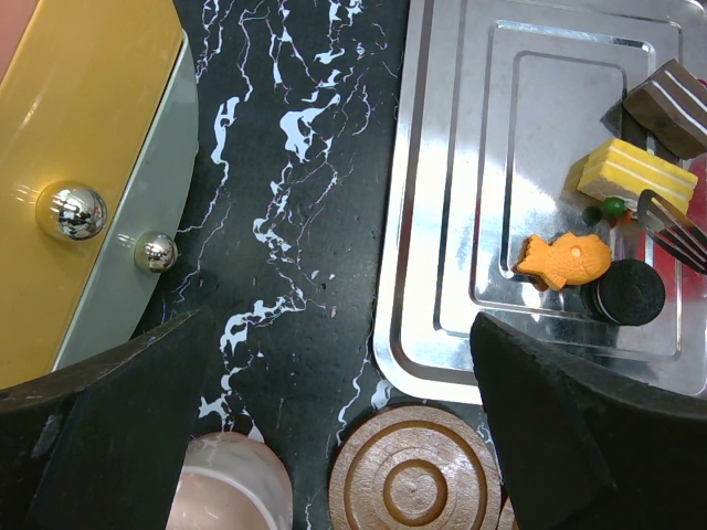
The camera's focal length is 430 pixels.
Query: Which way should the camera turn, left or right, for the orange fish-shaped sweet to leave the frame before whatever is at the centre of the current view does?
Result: left
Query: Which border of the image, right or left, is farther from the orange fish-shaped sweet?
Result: left
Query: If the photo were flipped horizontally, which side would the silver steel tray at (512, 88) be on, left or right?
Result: left
